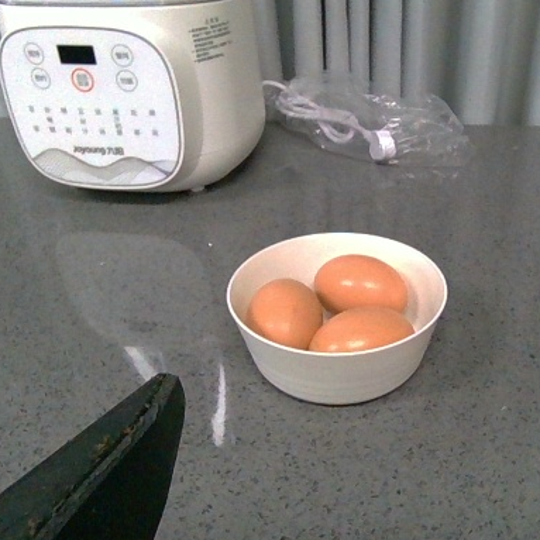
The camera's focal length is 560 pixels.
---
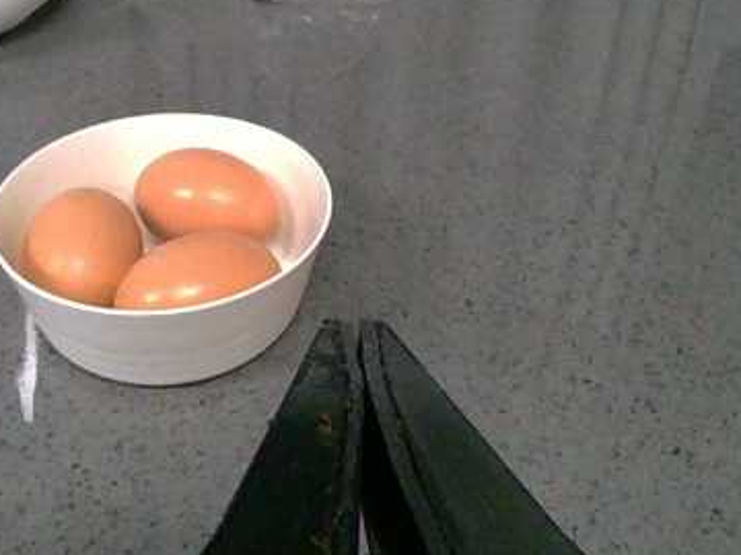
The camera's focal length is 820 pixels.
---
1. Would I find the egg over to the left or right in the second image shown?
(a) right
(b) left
(b) left
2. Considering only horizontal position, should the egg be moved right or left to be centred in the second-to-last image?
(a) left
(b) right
(a) left
